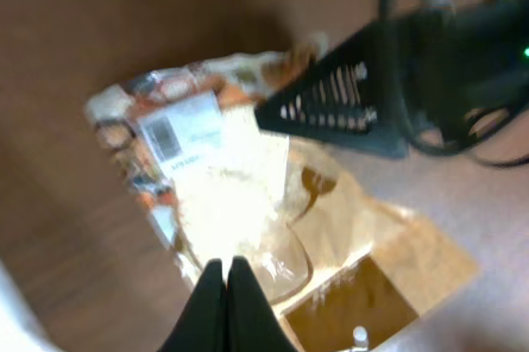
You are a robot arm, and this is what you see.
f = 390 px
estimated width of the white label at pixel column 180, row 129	44 mm
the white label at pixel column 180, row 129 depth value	218 mm
